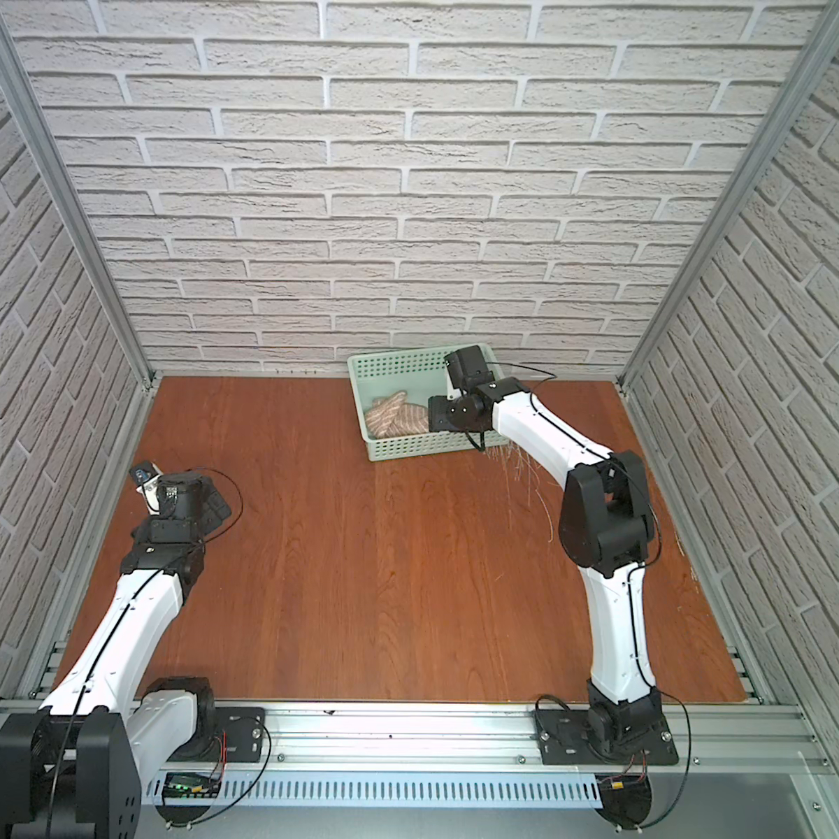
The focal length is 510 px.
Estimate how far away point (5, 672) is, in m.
0.798
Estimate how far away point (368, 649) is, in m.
0.841
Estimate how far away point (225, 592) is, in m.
0.898
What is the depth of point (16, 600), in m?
0.817
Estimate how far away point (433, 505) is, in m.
1.016
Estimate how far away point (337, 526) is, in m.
0.983
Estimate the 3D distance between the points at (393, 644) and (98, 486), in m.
0.694
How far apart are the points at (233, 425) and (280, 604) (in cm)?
43.2
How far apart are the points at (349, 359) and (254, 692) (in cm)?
69.0
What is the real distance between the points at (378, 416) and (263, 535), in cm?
35.2
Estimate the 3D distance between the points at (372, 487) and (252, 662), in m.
0.390
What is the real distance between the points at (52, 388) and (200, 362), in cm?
38.7
